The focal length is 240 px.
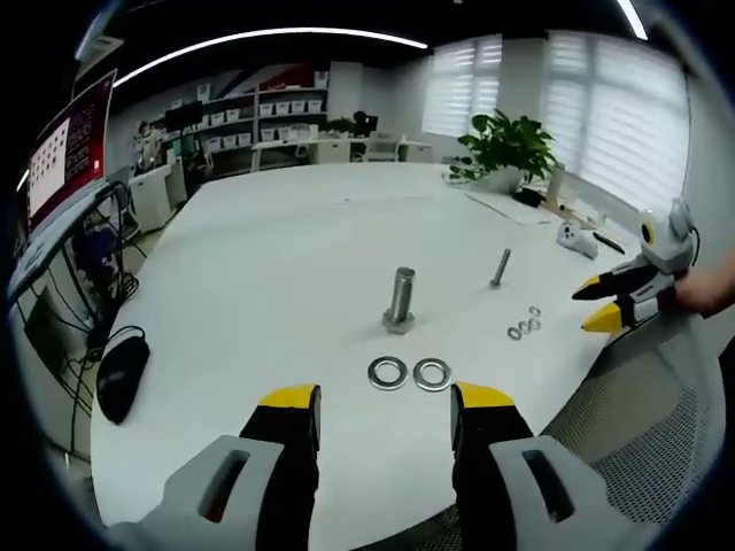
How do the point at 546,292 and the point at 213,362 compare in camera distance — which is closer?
the point at 213,362

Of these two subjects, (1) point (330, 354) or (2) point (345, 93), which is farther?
(2) point (345, 93)

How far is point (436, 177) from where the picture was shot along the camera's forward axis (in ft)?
3.068

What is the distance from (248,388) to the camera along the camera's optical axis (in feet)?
0.586

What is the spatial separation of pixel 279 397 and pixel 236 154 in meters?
5.423

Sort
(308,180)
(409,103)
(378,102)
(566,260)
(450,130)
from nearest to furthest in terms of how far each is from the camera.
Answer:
(566,260), (308,180), (450,130), (409,103), (378,102)

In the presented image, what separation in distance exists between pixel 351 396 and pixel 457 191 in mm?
774

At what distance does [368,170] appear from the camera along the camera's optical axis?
3.072 feet

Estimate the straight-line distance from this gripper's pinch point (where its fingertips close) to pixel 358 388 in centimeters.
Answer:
8.5

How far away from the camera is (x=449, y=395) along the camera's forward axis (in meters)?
0.193

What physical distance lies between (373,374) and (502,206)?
718mm

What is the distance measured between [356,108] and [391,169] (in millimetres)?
4541

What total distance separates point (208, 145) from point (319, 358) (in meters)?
5.721

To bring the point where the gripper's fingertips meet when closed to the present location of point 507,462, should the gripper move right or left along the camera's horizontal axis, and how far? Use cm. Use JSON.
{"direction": "right", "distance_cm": 4.0}

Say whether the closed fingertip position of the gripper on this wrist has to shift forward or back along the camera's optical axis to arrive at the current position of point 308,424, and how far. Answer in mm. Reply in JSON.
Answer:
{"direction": "back", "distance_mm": 56}

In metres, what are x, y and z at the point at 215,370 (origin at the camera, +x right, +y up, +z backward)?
(-0.163, -0.089, -0.185)

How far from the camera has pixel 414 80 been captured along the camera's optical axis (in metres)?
3.512

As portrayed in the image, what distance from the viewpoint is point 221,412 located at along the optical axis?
15.2 centimetres

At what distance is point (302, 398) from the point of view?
81mm

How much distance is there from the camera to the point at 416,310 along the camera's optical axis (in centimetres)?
28.1

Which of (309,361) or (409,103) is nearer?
(309,361)

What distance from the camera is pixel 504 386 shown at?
0.652ft

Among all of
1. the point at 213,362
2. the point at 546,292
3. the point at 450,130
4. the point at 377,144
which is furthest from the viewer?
the point at 450,130

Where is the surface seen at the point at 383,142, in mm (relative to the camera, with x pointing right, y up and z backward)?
(17, 1779, -2819)

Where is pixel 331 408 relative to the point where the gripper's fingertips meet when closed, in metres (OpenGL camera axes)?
(-0.039, -0.055, -0.053)

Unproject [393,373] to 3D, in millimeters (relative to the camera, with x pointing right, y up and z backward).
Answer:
(11, -86, -210)

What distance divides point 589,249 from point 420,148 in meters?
2.951
